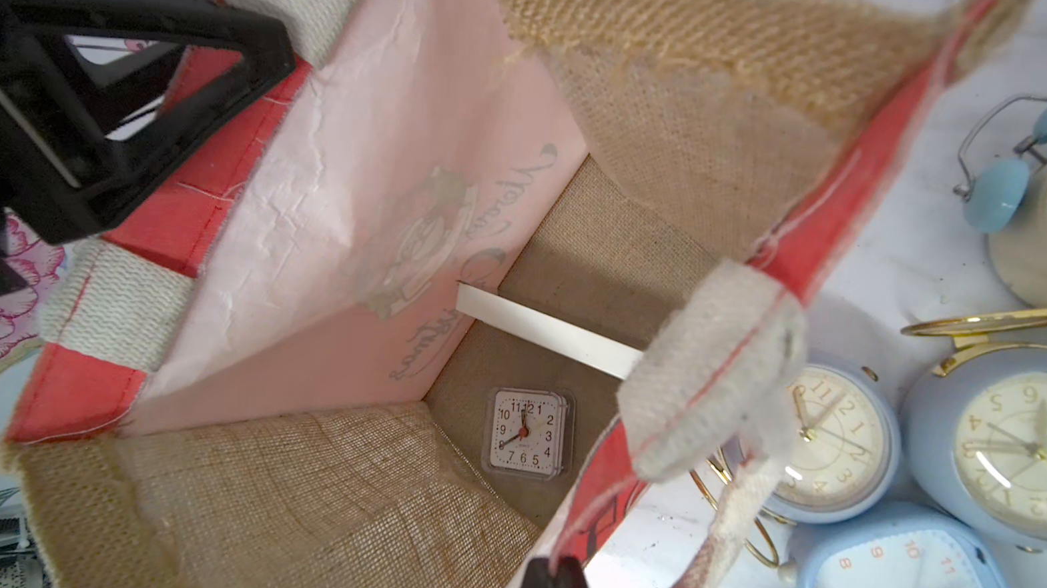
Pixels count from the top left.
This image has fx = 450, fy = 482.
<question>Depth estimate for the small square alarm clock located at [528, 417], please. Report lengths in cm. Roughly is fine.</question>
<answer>31</answer>
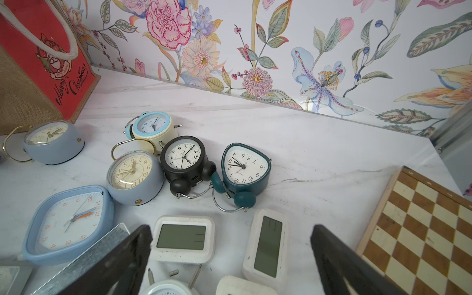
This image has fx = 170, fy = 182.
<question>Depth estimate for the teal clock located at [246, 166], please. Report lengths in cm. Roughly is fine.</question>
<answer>28</answer>
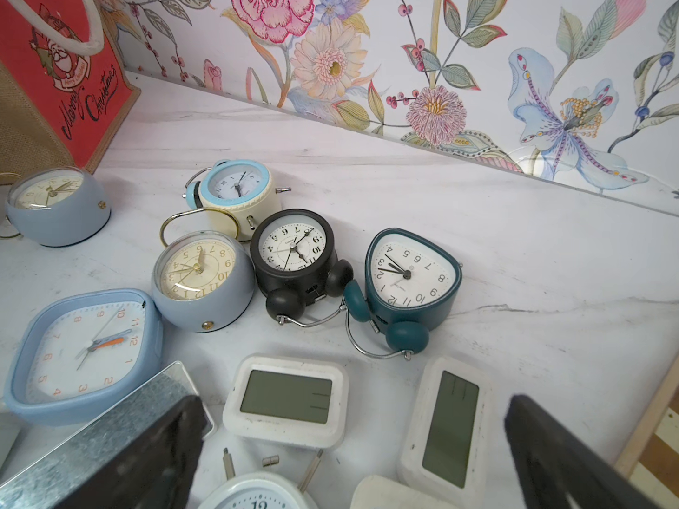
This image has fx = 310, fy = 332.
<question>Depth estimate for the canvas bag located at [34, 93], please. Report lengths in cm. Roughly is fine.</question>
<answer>38</answer>
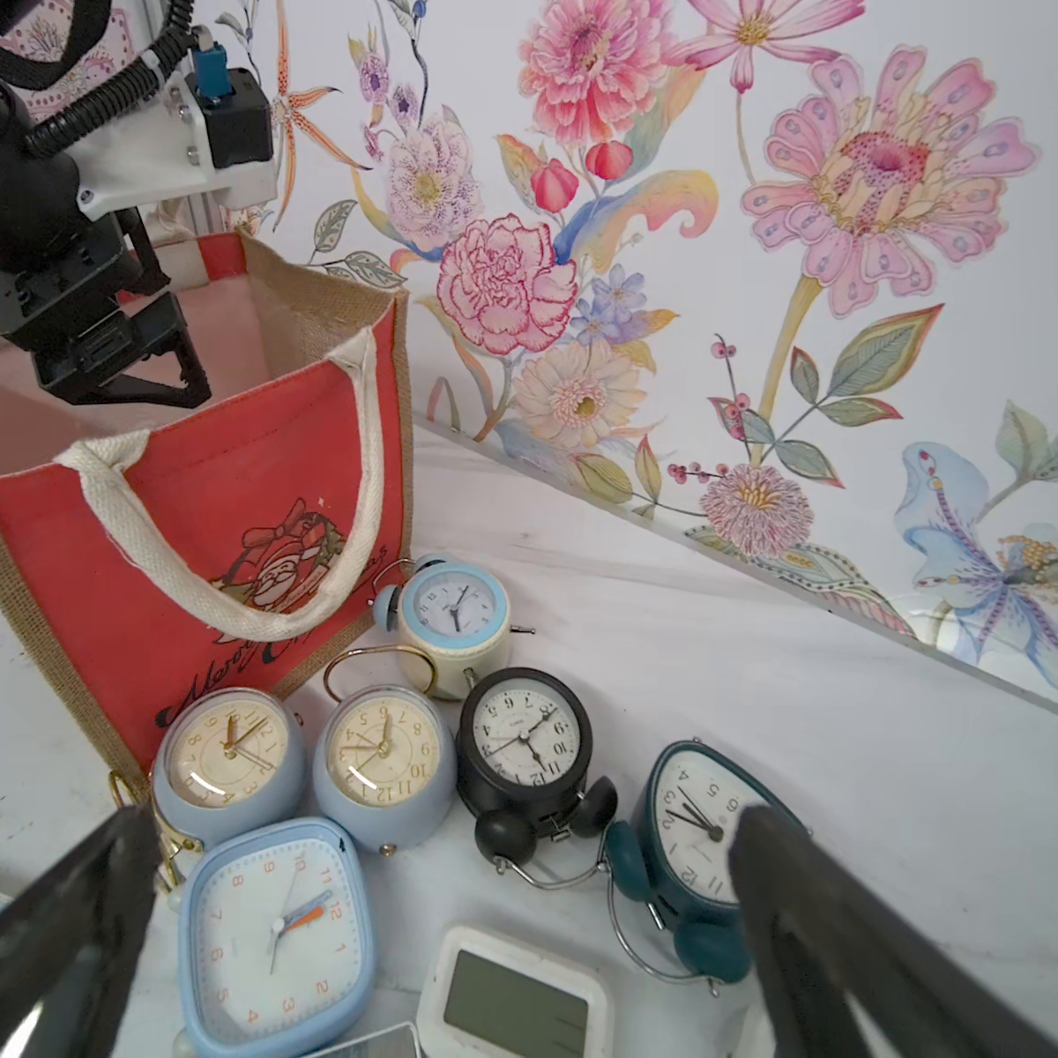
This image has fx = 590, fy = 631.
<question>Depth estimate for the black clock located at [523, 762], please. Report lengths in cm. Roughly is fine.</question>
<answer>36</answer>
